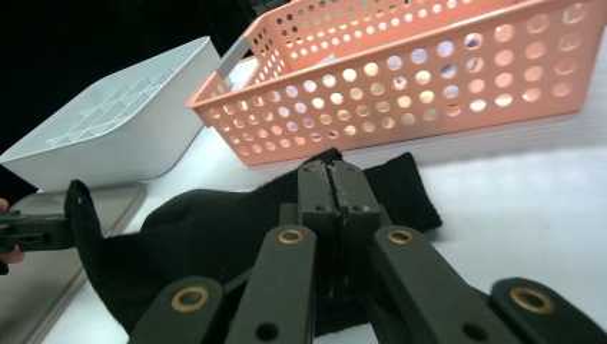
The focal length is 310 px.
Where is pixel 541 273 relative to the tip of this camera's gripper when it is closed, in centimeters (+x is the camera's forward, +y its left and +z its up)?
(3.1, -10.2, -4.1)

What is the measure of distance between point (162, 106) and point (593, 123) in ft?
1.27

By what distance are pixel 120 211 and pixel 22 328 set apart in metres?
0.13

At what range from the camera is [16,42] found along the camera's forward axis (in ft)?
3.48

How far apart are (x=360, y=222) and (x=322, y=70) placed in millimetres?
155

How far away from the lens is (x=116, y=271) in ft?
0.75

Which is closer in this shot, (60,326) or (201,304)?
(201,304)

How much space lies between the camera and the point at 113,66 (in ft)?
4.51

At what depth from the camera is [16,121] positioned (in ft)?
3.40

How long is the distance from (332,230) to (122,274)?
212mm

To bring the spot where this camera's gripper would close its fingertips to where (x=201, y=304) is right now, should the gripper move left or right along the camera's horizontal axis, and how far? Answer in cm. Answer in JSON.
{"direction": "left", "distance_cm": 2.6}

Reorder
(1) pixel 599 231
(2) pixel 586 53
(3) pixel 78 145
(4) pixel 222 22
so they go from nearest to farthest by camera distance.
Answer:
(1) pixel 599 231
(2) pixel 586 53
(3) pixel 78 145
(4) pixel 222 22

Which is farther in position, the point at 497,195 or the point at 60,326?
the point at 60,326

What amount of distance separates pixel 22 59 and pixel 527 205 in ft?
4.83

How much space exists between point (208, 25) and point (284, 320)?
1.63 m

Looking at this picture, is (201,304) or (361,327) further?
(361,327)

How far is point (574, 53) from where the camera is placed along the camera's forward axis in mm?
171

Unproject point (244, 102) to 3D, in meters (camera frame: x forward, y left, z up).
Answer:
(0.253, 0.048, 0.056)

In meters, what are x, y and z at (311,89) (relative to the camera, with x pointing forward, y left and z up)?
(0.225, -0.006, 0.059)

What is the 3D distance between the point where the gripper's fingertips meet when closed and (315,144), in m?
0.16

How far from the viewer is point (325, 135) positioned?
0.838 ft

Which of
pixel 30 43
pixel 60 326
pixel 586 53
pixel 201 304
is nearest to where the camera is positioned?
pixel 201 304

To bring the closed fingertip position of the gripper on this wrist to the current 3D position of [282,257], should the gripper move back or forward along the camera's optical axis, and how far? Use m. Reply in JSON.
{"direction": "back", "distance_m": 0.047}

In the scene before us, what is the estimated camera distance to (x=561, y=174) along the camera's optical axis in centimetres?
17.2

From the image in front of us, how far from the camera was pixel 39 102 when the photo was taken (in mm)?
1103

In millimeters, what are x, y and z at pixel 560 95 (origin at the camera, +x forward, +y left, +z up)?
(190, -158, 47)

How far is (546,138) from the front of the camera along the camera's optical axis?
0.19 metres
